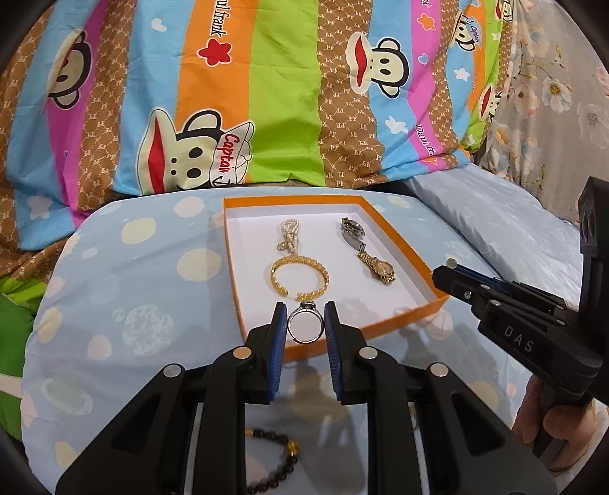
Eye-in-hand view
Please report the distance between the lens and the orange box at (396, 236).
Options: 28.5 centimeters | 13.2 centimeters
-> 28.5 centimeters
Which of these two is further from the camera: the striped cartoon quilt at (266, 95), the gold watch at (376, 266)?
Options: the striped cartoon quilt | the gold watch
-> the striped cartoon quilt
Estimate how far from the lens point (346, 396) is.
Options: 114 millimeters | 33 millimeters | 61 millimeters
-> 61 millimeters
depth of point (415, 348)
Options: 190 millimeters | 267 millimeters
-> 190 millimeters
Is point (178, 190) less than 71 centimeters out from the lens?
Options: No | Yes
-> Yes
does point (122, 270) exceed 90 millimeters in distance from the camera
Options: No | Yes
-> Yes
